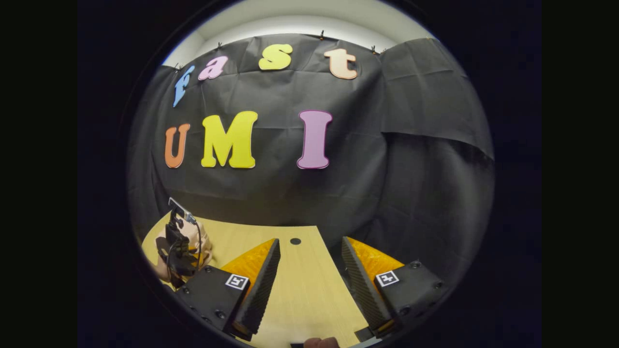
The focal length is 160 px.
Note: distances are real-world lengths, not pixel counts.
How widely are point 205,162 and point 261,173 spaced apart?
33.1 centimetres

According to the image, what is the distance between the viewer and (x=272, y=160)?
2.542 feet

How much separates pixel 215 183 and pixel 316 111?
27.20 inches

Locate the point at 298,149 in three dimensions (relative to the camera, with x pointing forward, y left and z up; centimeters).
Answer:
(77.8, 4.5, 22.5)

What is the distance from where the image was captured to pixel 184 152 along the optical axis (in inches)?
25.78

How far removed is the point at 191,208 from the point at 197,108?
660 mm

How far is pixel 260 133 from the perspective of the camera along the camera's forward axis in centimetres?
73.0

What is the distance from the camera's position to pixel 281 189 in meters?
0.818

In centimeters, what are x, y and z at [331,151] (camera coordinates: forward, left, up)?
(81.4, -12.6, 22.4)

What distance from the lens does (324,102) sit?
0.730m

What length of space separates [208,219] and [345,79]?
4.094 ft

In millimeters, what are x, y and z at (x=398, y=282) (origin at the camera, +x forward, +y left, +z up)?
(62, -50, -59)

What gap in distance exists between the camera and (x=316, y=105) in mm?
731

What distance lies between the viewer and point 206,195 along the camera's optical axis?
0.774 m

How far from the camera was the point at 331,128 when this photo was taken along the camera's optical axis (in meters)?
0.780

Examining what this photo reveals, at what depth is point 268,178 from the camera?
793 millimetres

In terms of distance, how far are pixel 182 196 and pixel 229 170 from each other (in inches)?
13.80

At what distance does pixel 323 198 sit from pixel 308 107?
1.861 feet
